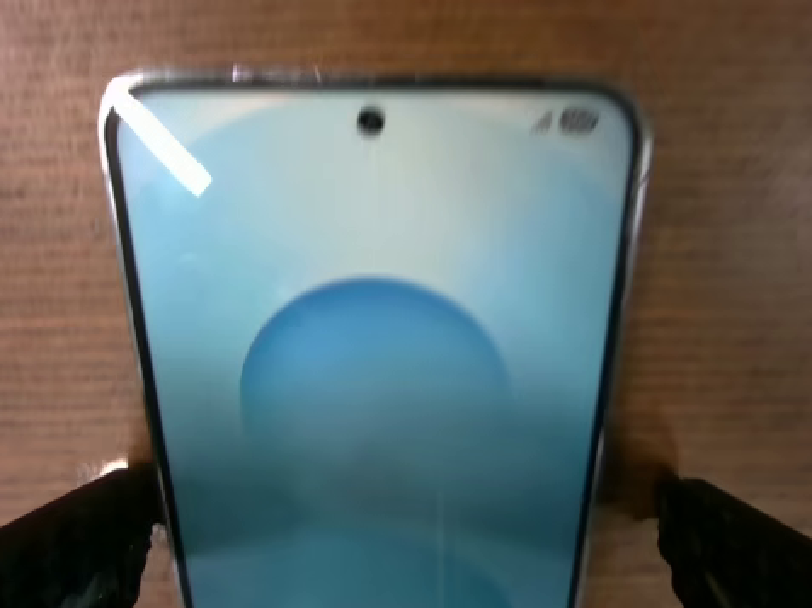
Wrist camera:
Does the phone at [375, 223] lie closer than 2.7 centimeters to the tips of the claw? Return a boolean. False
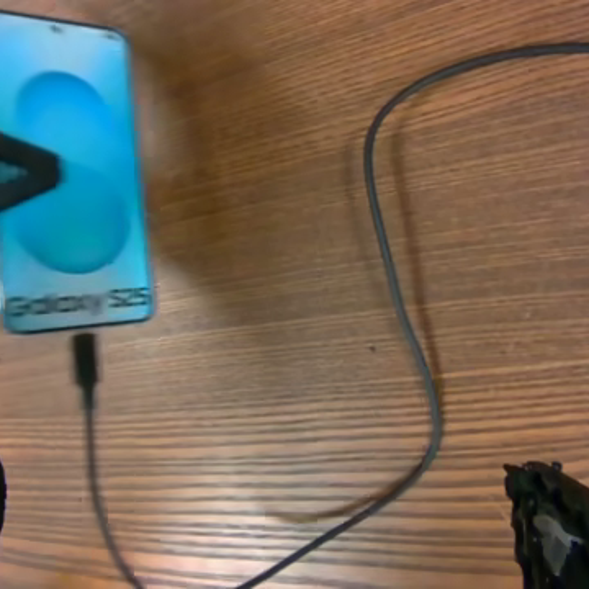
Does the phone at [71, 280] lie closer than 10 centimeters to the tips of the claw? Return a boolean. False
